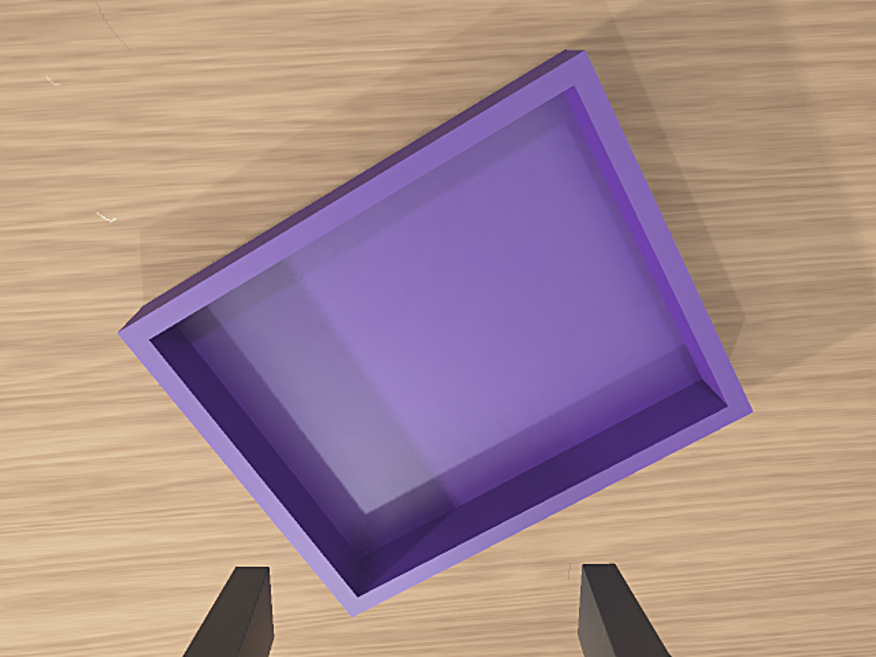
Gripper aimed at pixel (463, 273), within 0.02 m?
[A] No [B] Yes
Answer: A
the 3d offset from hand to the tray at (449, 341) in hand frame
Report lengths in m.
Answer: 0.007 m to the right, then 0.011 m up, then 0.110 m forward
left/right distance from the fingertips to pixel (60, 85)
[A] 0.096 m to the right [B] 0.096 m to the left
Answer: B
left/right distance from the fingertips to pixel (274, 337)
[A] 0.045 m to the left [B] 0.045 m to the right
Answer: A
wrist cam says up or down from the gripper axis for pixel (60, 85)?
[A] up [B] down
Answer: A
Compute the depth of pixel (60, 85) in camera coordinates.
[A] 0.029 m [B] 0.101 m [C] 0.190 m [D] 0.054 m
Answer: C
